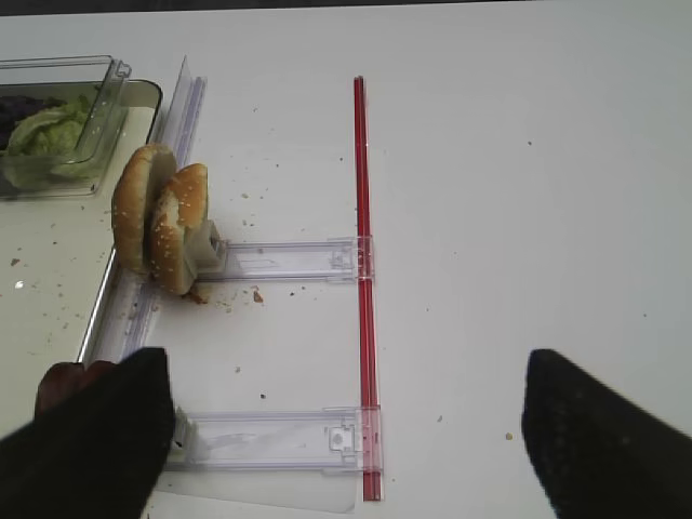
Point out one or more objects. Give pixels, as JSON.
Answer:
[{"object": "meat patties", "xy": [66, 386]}]

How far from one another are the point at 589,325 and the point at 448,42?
35.1 cm

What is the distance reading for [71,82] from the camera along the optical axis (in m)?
0.509

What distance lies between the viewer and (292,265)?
40.7cm

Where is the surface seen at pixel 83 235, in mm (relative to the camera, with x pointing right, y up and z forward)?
(-214, 7, 429)

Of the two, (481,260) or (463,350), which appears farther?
(481,260)

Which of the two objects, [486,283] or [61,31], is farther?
[61,31]

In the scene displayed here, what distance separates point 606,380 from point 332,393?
180 mm

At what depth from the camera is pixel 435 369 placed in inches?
14.00

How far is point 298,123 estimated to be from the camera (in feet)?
1.660

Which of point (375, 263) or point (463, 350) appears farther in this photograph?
point (375, 263)

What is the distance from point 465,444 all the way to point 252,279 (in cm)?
18.9

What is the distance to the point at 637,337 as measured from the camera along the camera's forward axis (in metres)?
0.366

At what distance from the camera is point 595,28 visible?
590mm

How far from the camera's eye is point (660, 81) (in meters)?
0.532

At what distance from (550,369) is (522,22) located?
58.6 cm

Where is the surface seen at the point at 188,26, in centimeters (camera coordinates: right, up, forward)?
(-18.4, 24.8, 60.9)

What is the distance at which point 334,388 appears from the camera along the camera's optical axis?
0.348 m
